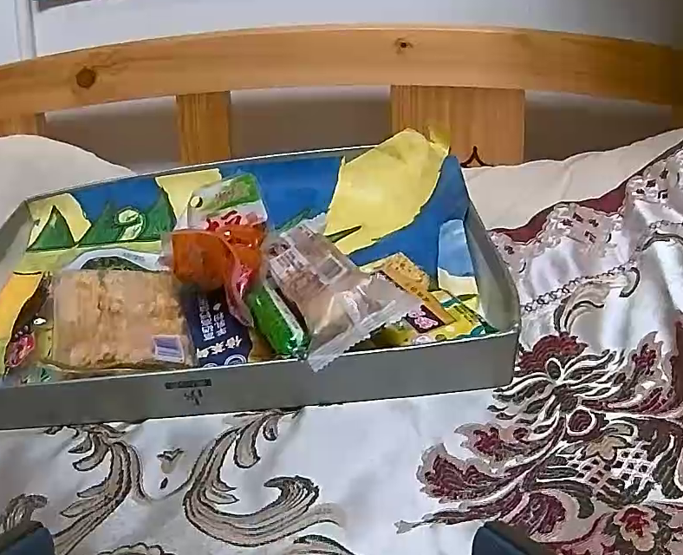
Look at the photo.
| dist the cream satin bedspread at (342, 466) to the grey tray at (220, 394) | 7.6 centimeters. |
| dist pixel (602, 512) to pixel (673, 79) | 47.2 centimeters. |
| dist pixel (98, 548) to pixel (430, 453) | 15.1 centimeters. |
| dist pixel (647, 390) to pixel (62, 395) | 28.9 centimeters. |
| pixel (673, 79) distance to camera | 53.1 centimeters. |
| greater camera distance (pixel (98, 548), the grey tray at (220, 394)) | The grey tray at (220, 394). |
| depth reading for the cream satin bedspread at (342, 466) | 27.8 centimeters. |
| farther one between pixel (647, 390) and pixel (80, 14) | Pixel (80, 14). |
